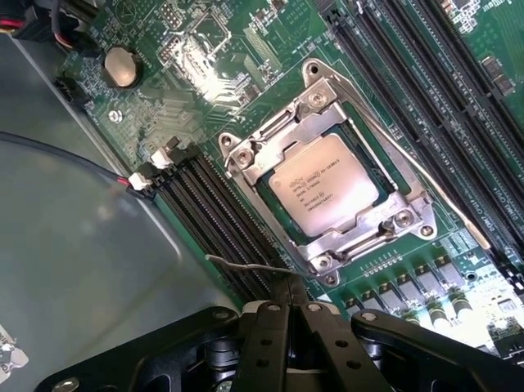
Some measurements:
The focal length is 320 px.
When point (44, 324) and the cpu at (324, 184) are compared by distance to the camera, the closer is point (44, 324).
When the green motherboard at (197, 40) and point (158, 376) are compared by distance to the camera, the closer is point (158, 376).
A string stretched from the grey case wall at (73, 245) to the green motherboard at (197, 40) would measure 4.6 in.
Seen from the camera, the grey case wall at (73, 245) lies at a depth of 5.7 in.
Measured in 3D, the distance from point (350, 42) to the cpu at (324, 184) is 2.5 in.
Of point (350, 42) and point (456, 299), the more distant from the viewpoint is point (456, 299).
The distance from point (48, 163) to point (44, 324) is 3.1 in.
